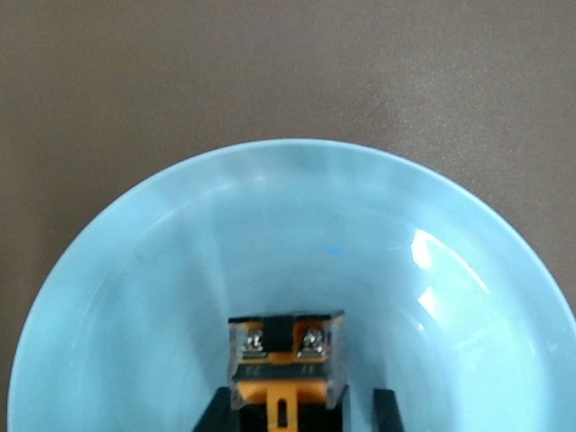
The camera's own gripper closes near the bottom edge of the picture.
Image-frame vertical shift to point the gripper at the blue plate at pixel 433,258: up
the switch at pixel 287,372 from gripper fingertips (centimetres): 5
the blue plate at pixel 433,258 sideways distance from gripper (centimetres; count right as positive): 4
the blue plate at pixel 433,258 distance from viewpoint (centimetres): 15
